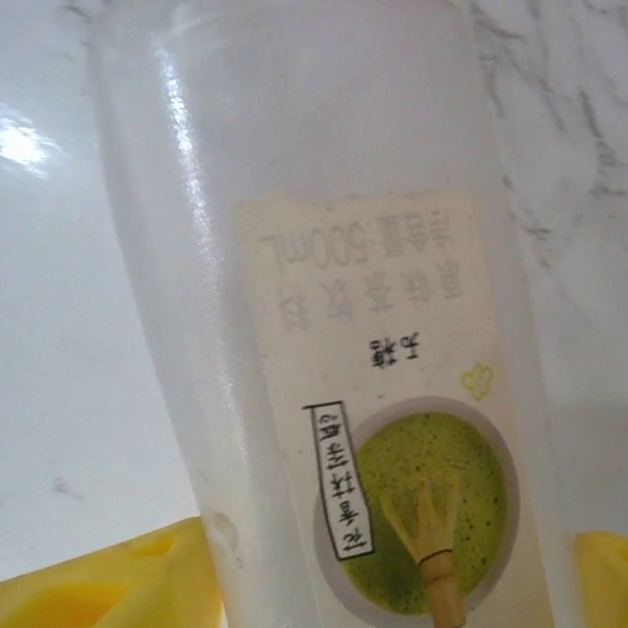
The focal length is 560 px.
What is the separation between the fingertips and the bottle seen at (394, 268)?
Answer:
50 mm
